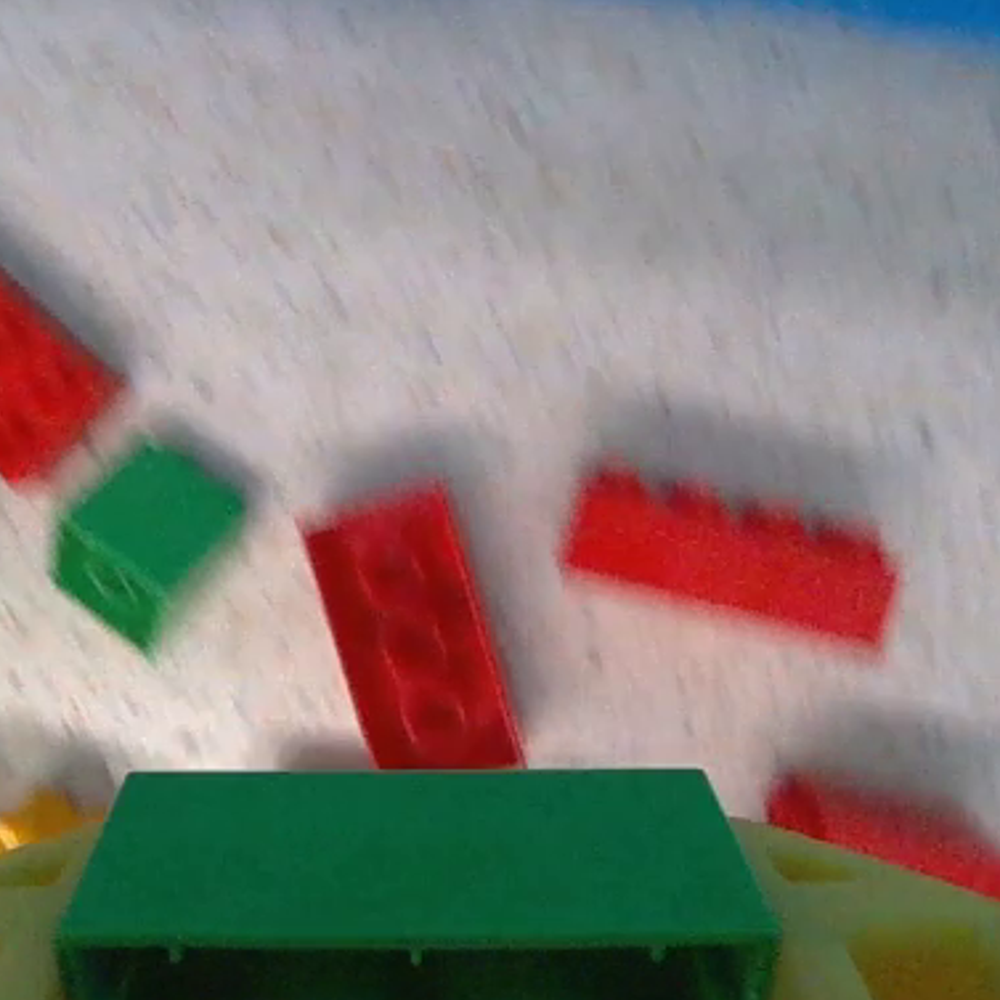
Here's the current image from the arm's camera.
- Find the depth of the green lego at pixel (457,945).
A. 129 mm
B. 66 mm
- B
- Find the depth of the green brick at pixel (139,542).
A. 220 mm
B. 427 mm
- A
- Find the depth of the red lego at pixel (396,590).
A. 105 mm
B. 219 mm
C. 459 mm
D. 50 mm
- B
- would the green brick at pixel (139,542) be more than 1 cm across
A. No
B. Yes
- B
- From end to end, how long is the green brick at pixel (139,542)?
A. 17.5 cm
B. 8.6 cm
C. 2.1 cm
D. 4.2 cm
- D
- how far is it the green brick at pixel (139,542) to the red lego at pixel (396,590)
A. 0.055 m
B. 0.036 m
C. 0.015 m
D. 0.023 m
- A
